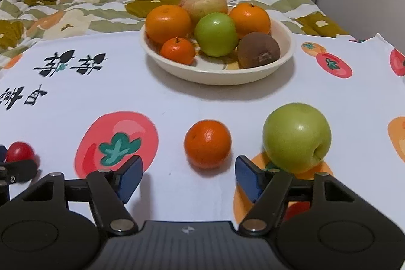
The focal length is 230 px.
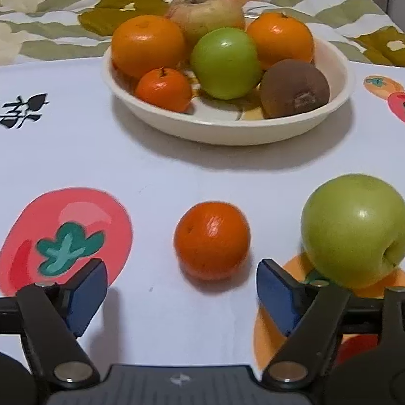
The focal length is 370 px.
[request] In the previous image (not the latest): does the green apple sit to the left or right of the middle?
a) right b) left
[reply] a) right
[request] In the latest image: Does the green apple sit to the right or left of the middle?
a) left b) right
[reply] b) right
